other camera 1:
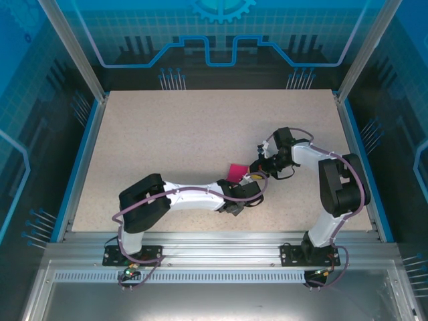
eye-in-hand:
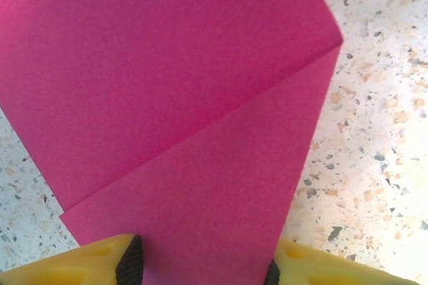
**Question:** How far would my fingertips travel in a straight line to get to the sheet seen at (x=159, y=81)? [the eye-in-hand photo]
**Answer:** 4.9cm

